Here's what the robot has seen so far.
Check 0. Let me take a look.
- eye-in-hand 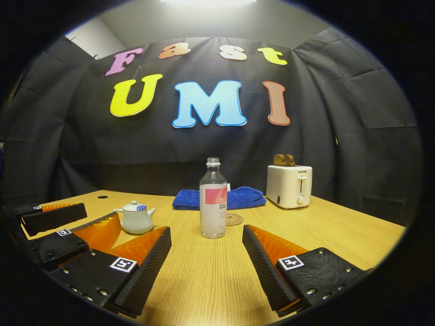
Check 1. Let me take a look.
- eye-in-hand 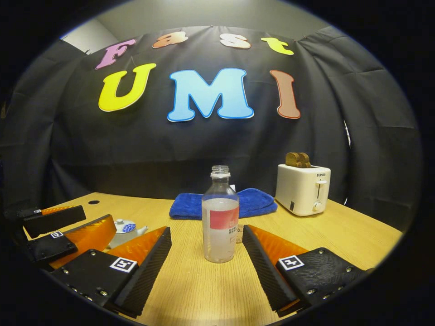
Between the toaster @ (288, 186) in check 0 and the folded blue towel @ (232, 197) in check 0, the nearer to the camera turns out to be the toaster.
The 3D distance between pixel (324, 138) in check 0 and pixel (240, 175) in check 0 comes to 0.61 meters.
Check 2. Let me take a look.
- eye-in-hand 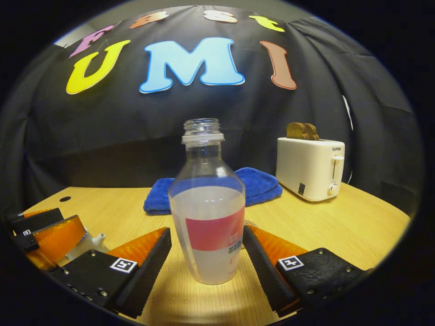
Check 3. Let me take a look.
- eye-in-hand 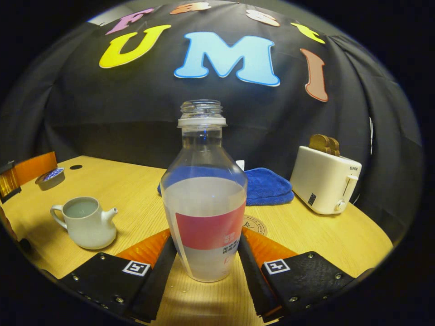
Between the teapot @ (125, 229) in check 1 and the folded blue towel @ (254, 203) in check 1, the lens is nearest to the teapot.
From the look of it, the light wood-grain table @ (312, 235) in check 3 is 0.20 meters from the camera.
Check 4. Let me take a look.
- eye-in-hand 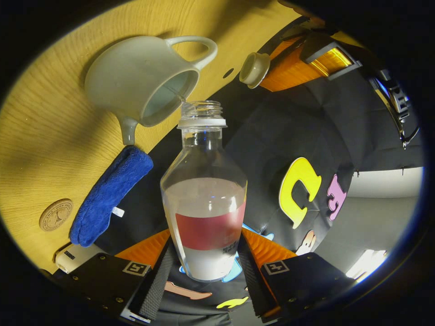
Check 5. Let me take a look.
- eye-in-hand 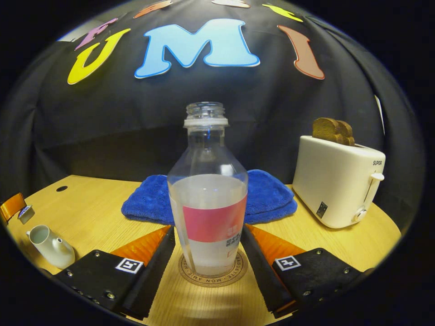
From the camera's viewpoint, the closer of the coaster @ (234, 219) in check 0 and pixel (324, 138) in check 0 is the coaster @ (234, 219) in check 0.
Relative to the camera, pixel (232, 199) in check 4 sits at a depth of 0.08 meters.
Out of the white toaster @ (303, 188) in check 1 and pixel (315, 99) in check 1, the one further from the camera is pixel (315, 99) in check 1.
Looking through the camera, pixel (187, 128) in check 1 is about 0.54 meters away.
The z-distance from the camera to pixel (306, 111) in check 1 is 0.59 meters.
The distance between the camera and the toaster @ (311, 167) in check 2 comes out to 0.27 meters.
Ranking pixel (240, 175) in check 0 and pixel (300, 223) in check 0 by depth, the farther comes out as pixel (240, 175) in check 0.
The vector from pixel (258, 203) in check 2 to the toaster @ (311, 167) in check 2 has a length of 0.16 meters.
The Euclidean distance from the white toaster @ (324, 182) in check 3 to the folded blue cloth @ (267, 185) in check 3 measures 0.15 meters.
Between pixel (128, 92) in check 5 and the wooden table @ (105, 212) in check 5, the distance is 0.37 meters.
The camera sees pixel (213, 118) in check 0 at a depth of 0.65 meters.
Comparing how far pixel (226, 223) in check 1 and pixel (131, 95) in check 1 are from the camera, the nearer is pixel (226, 223) in check 1.
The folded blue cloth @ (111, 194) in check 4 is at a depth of 0.28 meters.
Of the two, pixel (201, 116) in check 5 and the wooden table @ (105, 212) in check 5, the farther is the wooden table @ (105, 212) in check 5.
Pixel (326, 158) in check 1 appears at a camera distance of 0.61 meters.
